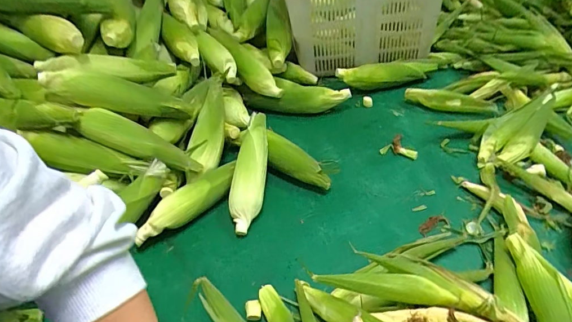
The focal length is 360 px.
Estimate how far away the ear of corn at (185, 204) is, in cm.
71.2
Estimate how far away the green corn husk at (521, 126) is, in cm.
79.3
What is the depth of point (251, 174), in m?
0.706
